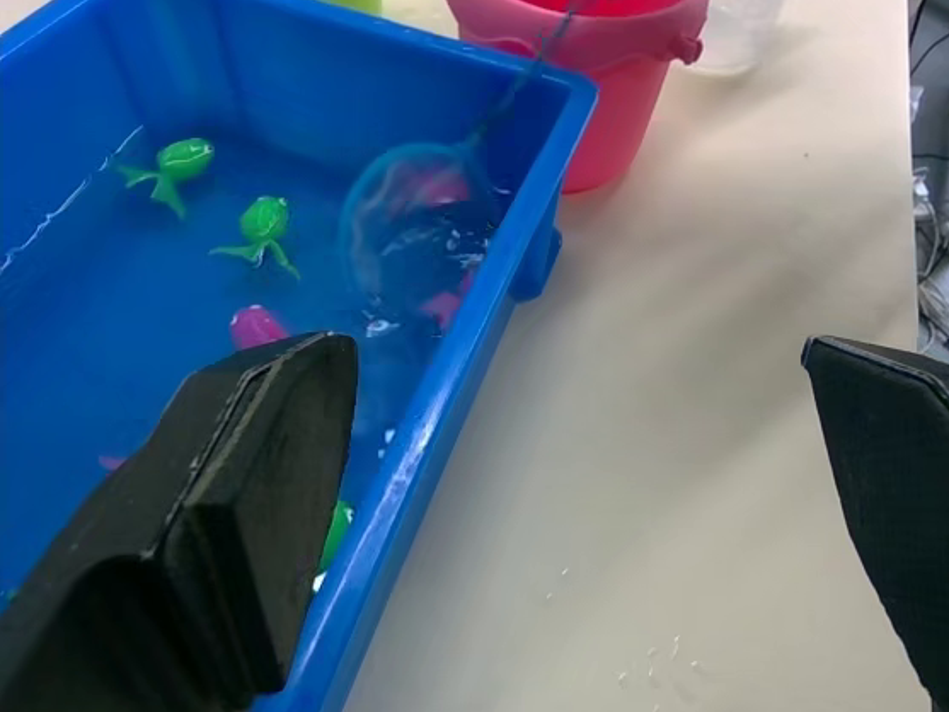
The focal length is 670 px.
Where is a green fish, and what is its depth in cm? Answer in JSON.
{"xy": [263, 222], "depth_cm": 26.2}
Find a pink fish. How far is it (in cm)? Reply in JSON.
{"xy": [256, 327], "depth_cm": 23.3}
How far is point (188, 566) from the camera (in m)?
0.056
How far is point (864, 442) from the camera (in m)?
0.084
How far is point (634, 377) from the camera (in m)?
0.285
